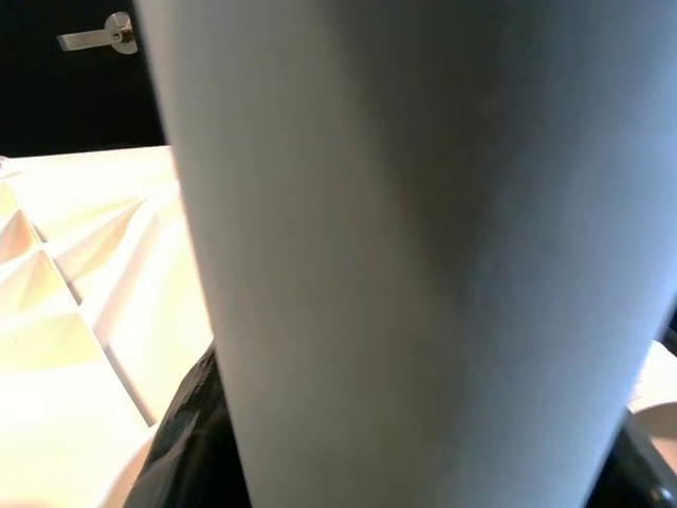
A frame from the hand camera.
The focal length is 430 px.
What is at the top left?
It is a lever-style handle on a dark surface.
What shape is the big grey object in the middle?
It looks like a smooth, rounded column that narrows toward the bottom of the picture.
How far are point column 383, row 445 and point column 223, row 419 from each other? Use inches. No need to be exact.
Estimated: 1 in.
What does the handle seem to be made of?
Silvery metal
